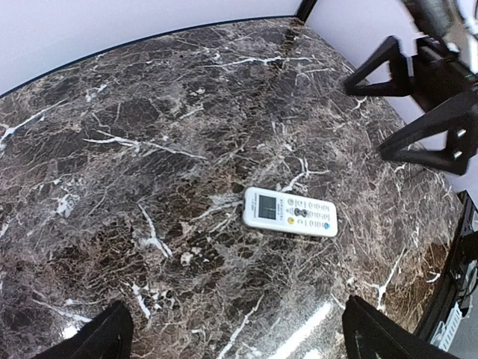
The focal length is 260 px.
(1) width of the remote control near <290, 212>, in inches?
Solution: 1.9
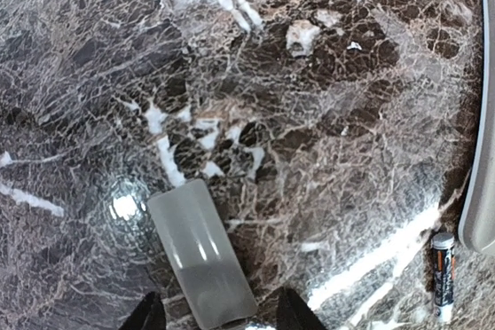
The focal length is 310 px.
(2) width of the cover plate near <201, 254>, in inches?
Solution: 0.9
